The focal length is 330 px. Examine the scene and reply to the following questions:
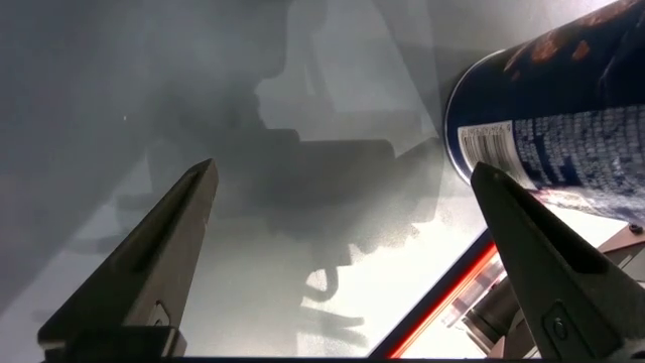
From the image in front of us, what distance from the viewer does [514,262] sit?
0.324ft

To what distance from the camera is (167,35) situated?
138mm

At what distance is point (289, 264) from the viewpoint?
0.495 ft

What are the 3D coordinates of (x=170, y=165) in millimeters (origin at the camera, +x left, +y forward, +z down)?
(66, 144, -9)

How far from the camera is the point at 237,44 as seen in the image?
14.0 cm

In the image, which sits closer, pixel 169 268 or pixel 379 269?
pixel 169 268

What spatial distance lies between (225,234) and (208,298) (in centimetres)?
3.1

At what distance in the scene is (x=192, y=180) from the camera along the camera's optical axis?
110mm

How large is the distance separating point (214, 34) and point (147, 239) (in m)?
0.09

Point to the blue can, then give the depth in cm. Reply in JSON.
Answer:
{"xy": [554, 111], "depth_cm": 8.7}

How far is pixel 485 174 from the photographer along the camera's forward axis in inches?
4.53

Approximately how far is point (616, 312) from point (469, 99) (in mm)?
88

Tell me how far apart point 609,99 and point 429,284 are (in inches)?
4.22

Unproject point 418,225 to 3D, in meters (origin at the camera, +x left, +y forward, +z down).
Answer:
(-0.045, 0.154, 0.018)

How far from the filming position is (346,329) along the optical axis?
156mm

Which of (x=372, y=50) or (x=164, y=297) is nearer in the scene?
(x=164, y=297)

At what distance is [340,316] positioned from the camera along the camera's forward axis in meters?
0.15
